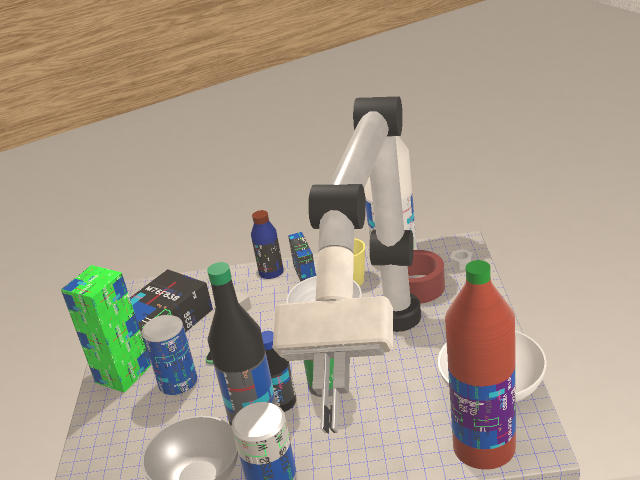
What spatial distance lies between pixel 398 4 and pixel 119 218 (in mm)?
2530

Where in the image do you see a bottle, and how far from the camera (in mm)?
(266,246), 1564 mm

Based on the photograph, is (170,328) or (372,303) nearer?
(372,303)

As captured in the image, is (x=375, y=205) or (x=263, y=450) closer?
(x=263, y=450)

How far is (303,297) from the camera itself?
1.506m

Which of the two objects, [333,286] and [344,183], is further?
[344,183]

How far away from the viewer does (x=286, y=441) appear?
3.721 ft

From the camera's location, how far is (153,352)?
130.7 centimetres

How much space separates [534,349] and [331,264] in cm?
42.5

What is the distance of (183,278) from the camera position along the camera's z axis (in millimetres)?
1530

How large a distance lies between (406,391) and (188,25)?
378.2cm

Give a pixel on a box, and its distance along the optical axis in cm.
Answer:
(302,256), 152.3 cm

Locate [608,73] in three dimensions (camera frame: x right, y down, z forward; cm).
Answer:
(150.0, -86.6, 430.7)

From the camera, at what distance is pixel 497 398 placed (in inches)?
42.35

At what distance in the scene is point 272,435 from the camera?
110.5cm

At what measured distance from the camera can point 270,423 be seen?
1119 millimetres

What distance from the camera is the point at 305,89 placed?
4665mm

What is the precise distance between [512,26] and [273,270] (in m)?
3.955

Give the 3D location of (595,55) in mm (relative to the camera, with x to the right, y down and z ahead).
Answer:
(1507, -1009, 4530)
